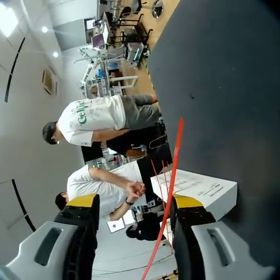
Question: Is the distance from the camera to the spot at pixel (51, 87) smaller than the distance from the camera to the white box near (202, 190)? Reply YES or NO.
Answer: NO.

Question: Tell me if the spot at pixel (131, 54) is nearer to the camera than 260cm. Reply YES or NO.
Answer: YES.

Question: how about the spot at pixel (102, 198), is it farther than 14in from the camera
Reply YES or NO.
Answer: YES.

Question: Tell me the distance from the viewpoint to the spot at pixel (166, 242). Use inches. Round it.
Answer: 82in.

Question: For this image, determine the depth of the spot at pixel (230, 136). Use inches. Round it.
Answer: 8in.

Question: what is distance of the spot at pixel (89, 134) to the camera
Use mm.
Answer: 967mm.

